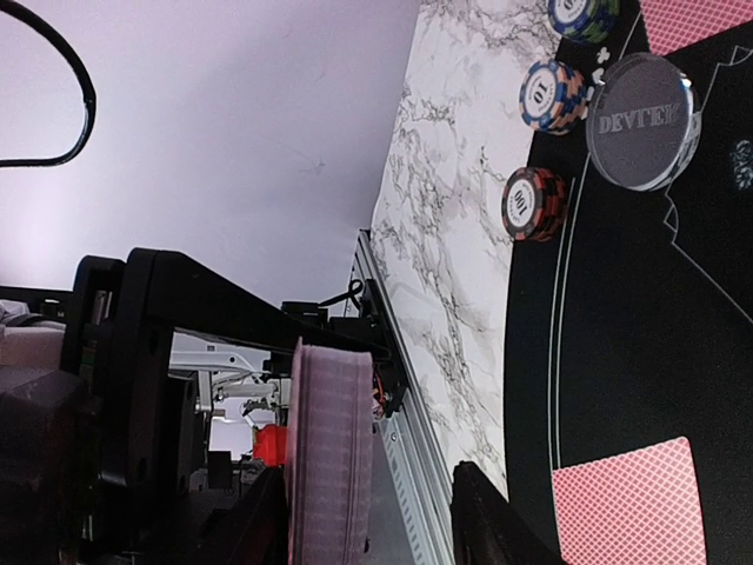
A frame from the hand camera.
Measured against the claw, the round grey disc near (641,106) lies right.
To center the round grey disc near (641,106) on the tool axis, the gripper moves 11.3 cm right and 9.4 cm up.
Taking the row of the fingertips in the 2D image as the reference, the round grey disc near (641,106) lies above it.
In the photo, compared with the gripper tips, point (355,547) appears lower.
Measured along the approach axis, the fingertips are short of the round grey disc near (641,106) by 8.6 cm.
